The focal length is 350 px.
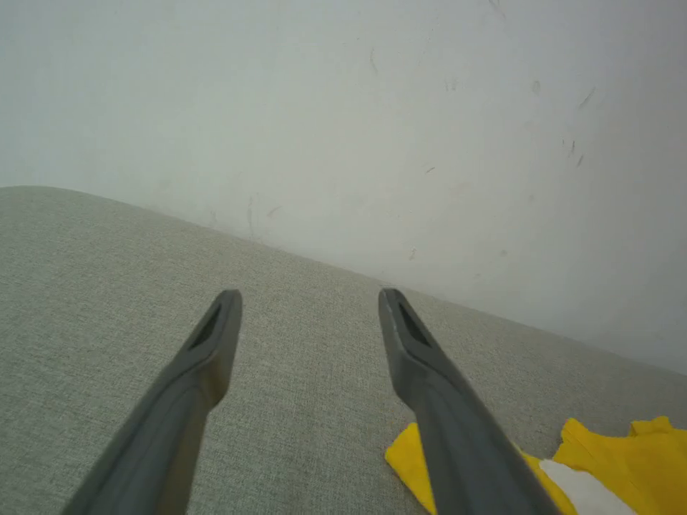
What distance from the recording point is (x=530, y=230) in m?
0.527

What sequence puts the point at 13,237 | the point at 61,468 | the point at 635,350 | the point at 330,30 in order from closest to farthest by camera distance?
the point at 61,468
the point at 13,237
the point at 330,30
the point at 635,350

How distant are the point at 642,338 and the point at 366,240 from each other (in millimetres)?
484

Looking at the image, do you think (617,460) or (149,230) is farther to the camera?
(149,230)

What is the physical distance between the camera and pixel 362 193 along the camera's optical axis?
0.524 metres

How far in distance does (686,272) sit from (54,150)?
0.992 metres

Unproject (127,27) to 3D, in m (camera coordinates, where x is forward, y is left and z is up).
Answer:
(0.442, 0.289, 0.308)

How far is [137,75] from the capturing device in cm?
47.0

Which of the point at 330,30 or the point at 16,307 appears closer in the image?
the point at 16,307

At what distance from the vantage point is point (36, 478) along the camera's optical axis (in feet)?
0.497

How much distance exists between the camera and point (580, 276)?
55.4 centimetres

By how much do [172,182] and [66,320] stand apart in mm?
359

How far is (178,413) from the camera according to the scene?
2.62 inches

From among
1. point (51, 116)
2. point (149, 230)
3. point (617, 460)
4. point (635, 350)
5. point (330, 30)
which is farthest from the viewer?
point (635, 350)

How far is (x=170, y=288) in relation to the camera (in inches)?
11.45

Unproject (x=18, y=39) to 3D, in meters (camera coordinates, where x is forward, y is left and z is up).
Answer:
(0.455, 0.467, 0.314)

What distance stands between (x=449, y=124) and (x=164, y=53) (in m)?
0.394

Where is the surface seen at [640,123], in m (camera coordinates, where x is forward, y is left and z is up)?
(0.447, -0.372, 0.169)

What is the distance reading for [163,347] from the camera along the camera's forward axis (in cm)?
23.4

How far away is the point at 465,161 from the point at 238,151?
0.321 metres

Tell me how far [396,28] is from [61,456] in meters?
0.498

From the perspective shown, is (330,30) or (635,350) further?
(635,350)

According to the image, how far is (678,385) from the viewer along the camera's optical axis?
428 mm
